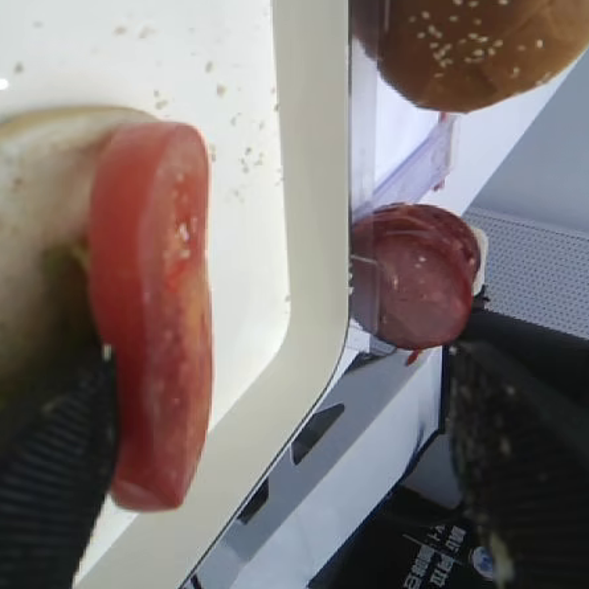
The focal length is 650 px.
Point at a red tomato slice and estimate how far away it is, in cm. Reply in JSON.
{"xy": [150, 291], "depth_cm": 12.6}
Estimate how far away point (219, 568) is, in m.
0.487
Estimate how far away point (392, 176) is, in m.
0.347
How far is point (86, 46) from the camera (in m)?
0.150
